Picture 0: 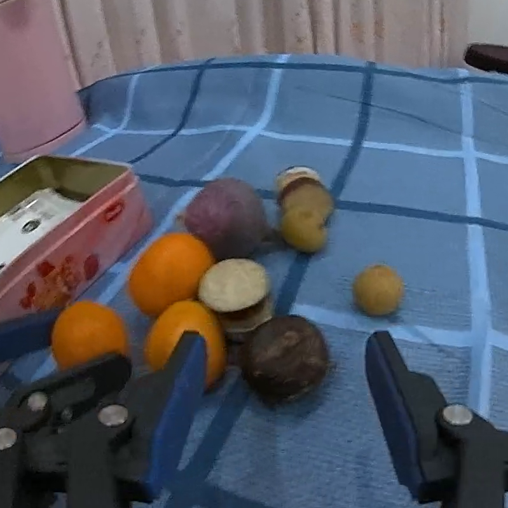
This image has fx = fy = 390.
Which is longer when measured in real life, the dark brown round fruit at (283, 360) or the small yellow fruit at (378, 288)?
dark brown round fruit
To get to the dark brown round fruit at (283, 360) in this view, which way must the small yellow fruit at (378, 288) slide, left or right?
left
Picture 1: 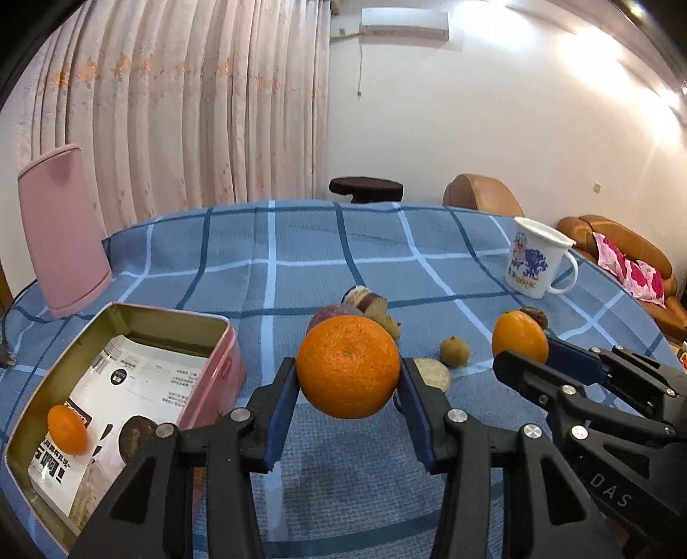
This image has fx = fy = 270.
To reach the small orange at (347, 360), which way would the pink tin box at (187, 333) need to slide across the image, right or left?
right
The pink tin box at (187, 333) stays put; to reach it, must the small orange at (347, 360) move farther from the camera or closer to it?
farther
